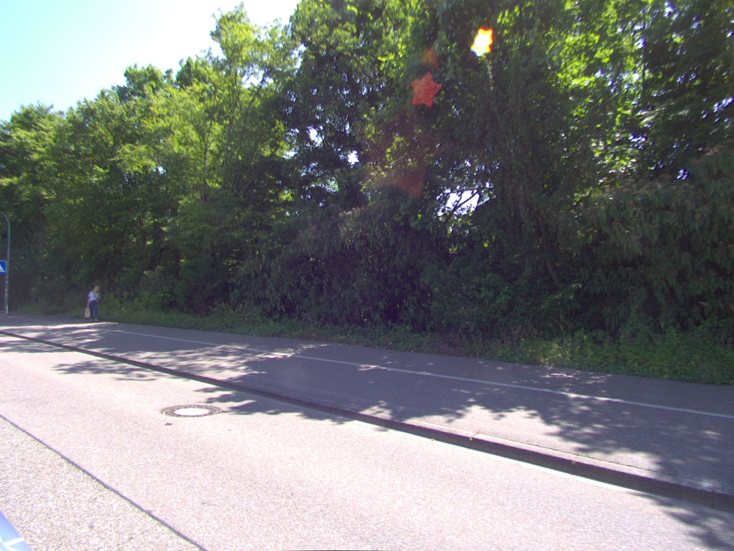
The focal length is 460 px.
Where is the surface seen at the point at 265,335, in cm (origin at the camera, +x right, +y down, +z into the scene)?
(-306, 177, 1365)

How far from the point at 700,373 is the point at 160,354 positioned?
1056 centimetres

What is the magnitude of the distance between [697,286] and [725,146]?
2.31 metres

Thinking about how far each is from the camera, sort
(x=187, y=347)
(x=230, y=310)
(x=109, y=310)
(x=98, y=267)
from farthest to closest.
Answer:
(x=98, y=267)
(x=109, y=310)
(x=230, y=310)
(x=187, y=347)

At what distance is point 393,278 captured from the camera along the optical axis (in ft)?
43.9

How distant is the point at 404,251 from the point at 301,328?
4.28 meters

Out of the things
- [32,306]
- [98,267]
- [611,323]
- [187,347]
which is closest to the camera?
[611,323]

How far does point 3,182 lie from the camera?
1023 inches

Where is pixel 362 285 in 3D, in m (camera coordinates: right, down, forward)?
(-0.13, 0.29, 13.26)

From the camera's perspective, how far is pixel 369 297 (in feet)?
47.7

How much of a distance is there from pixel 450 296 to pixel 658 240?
13.6 ft

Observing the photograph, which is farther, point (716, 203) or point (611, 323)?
point (611, 323)

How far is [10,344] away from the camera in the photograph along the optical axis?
13.0 meters

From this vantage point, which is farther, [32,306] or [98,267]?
[32,306]

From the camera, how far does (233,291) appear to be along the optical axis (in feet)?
58.4

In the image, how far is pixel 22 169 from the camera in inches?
1001

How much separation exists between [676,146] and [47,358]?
14232mm

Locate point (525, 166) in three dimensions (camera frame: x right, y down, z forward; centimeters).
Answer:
(302, -202, 893)

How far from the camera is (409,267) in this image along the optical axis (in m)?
12.6

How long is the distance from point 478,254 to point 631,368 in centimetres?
433

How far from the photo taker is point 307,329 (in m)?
12.5

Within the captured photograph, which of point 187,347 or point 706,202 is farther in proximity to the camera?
point 187,347

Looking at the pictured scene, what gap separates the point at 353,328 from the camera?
41.9ft
